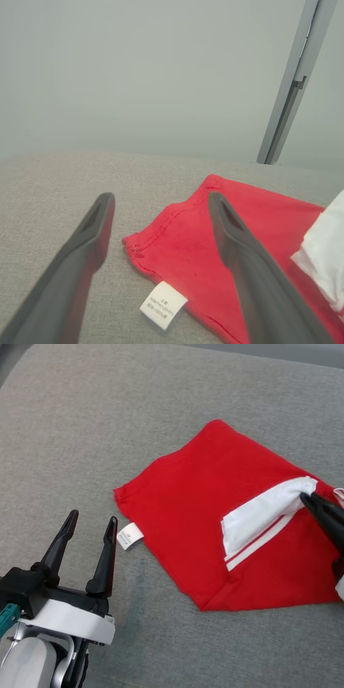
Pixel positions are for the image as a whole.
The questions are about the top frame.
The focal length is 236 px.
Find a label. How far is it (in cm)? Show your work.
Position in the image: (163, 305)
Edges: (149, 294), (175, 314)
Span in the image = sqrt((175 - 149)^2 + (314 - 294)^2) = 33 px
Real span ≈ 2.5 cm
Depth = focal length * real span / span in the image = 236 * 2.5 / 33 = 17.9 cm
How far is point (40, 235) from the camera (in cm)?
24.3
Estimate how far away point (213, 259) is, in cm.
22.3
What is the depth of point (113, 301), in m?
0.190
